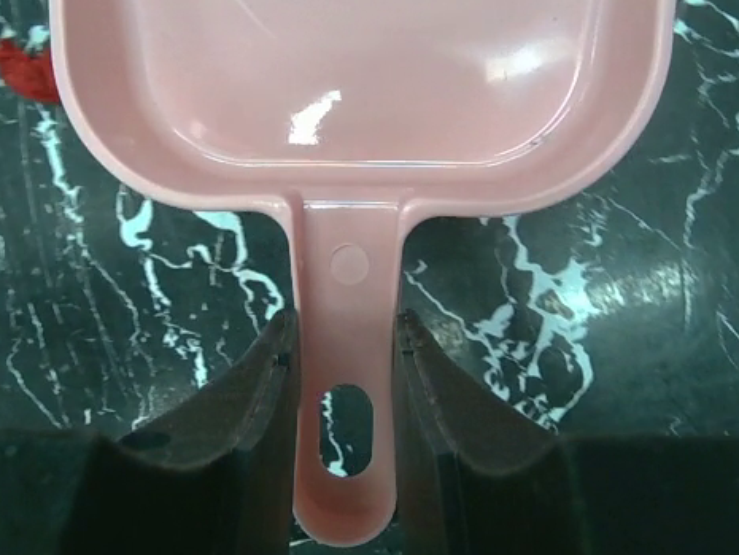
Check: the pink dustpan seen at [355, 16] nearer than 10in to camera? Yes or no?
yes

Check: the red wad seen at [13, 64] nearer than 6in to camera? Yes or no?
no

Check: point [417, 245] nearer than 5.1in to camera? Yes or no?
no

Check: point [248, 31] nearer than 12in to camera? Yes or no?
yes

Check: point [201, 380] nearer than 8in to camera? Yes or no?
no

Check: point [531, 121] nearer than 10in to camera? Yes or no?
yes

